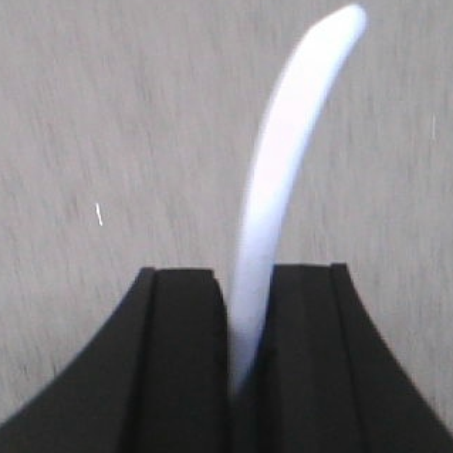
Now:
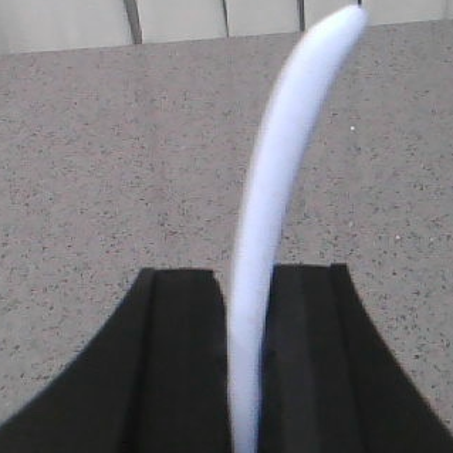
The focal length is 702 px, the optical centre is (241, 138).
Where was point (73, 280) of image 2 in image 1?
[1, 207]
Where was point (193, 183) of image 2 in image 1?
[149, 53]
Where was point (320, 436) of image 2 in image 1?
on the gripper
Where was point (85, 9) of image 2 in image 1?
out of view
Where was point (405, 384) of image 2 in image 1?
on the gripper
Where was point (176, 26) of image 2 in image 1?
out of view
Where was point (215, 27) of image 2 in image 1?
out of view
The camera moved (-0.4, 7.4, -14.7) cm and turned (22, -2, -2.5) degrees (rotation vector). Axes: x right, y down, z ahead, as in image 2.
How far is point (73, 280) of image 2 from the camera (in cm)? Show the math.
Match in image 1: (1, 207)
Lens distortion: small
Corrected for the turn = (1, 207) rotated by (-22, 2, 2.5) degrees = (-8, 490)
Disparity in y = 490 - 280 = 210 px
Pixels from centre = 490 - 138 = 352 px
Depth = (focal length · move down - pixels from centre · move ahead) / disparity = (702 · 7.4 - 352 · (-14.7)) / 210 = (5194.8 - (-5174.4)) / 210 = 10369.2 / 210 = 49.4 cm
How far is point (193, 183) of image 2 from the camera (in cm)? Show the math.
Match in image 1: (149, 53)
Lens distortion: small
Corrected for the turn = (149, 53) rotated by (-22, 2, 2.5) degrees = (170, 324)
Disparity in y = 324 - 183 = 141 px
Pixels from centre = 324 - 138 = 186 px
Depth = (focal length · move down - pixels from centre · move ahead) / disparity = (702 · 7.4 - 186 · (-14.7)) / 141 = (5194.8 - (-2734.2)) / 141 = 7929 / 141 = 56.2 cm
